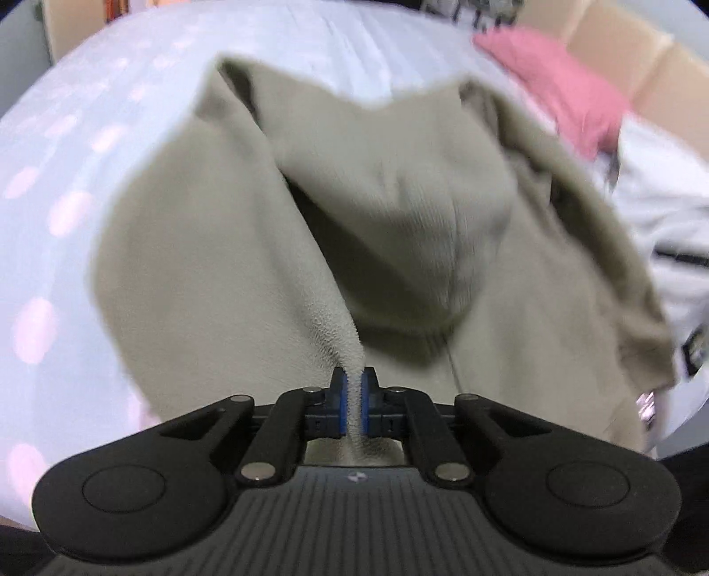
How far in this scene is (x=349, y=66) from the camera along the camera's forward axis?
603 mm

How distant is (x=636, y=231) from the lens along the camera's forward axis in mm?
452

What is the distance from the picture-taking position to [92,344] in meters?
0.217

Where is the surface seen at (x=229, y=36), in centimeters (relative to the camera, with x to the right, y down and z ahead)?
(-34.5, -66.3, 61.6)

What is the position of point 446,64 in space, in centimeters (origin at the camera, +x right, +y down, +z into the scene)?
(25.4, -65.5, 76.4)

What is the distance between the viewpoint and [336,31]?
2.415 ft

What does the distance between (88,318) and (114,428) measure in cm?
10.6

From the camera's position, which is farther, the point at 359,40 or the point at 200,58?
the point at 359,40

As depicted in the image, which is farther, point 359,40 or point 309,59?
point 359,40

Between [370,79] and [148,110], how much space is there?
17.33 inches

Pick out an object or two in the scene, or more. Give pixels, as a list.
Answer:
- olive-green fleece hoodie [213, 275]

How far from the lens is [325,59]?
1.980 ft

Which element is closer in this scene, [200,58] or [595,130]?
[200,58]

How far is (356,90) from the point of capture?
0.543 metres

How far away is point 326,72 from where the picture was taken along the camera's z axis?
1.847 ft

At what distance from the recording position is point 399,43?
780 millimetres

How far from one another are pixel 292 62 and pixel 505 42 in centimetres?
90.1

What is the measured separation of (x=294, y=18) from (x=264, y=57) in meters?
0.402
